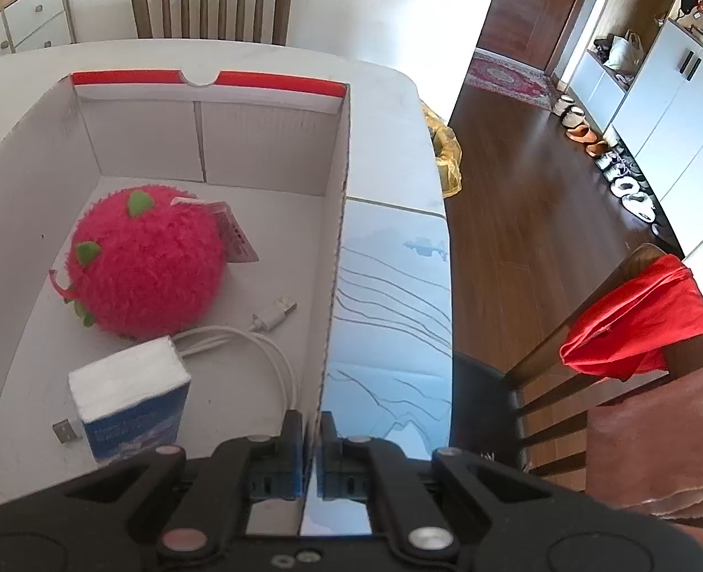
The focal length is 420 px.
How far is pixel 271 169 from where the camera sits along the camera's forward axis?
1.029 feet

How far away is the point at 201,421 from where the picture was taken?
21.6 centimetres

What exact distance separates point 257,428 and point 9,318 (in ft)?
0.602

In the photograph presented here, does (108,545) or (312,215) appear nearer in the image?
(108,545)

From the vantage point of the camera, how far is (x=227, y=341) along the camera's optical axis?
24.6 centimetres

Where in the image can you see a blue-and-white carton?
(134,399)

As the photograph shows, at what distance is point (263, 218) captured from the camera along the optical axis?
0.310m

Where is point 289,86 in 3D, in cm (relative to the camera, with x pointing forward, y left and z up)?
(26.6, 4.1, 14.1)

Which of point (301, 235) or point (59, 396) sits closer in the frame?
point (59, 396)

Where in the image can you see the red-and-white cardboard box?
(338, 192)

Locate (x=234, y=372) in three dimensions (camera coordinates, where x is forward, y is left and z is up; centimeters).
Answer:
(23.6, 6.9, -5.1)

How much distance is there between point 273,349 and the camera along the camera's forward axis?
0.815ft

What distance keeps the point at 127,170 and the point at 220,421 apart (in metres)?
0.230

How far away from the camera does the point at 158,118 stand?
0.900 feet

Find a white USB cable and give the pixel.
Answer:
(273, 316)

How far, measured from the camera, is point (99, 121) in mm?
269

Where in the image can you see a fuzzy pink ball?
(151,265)

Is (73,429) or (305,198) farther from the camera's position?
(305,198)

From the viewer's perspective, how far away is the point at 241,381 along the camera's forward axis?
234 mm

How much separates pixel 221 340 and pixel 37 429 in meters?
0.134

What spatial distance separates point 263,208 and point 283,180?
0.093 ft
